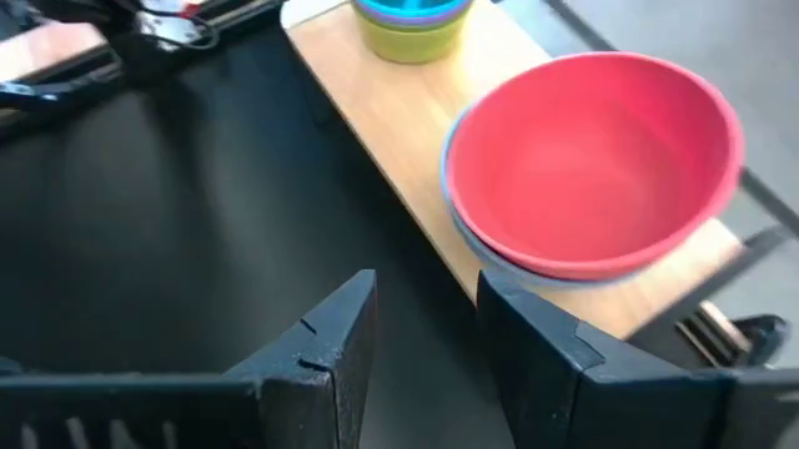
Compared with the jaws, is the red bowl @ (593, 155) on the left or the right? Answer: right
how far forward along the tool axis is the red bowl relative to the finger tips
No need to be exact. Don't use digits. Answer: eighteen centimetres
